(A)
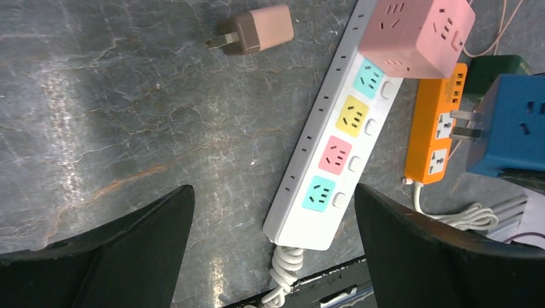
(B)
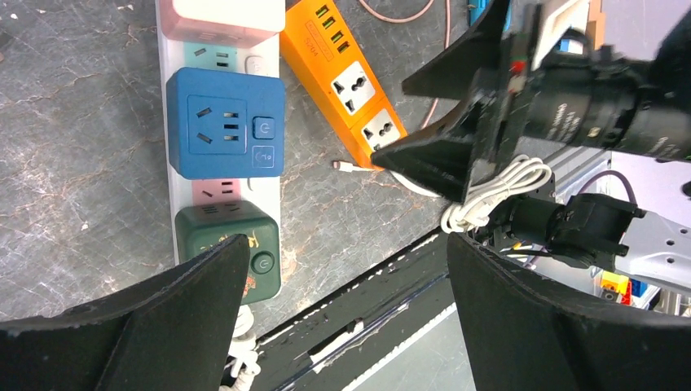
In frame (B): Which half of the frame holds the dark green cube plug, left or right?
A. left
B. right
A.
